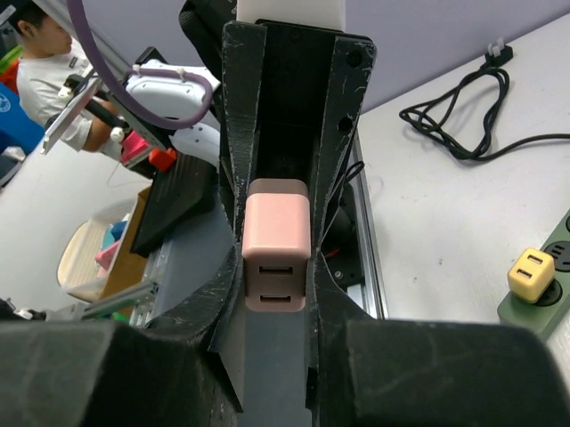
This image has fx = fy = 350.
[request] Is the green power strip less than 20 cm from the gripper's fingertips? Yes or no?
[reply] No
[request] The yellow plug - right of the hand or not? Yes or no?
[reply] Yes
